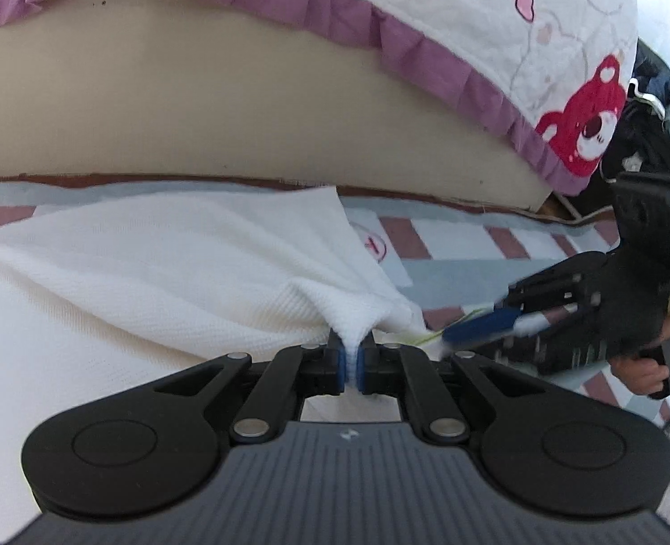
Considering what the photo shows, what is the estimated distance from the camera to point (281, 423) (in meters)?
0.067

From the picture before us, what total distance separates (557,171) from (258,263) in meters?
0.503

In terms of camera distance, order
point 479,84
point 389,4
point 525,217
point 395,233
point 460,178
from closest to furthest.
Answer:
point 389,4
point 479,84
point 395,233
point 460,178
point 525,217

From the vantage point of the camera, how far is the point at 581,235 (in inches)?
23.91

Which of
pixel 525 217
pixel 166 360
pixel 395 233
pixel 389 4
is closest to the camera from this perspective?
pixel 166 360

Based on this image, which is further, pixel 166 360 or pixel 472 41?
pixel 472 41

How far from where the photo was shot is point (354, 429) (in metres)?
0.064

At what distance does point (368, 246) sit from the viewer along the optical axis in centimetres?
33.7

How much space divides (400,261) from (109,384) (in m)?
0.282

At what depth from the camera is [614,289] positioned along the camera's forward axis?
0.558ft

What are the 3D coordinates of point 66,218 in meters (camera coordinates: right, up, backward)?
(-0.235, 0.043, -0.219)

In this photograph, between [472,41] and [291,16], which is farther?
[472,41]

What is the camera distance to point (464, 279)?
35.3 centimetres

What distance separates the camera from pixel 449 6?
8.74 inches

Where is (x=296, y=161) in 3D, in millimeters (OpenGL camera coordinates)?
(-41, 118, -340)

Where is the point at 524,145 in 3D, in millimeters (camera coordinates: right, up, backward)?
(267, 177, -392)

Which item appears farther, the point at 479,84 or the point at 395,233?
the point at 395,233

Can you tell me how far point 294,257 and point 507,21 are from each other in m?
0.326

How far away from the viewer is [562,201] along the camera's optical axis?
627 mm

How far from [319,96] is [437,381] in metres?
0.287

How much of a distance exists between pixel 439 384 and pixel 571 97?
1.636ft

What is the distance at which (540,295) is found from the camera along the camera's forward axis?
218 millimetres

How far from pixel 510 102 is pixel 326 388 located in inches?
14.69
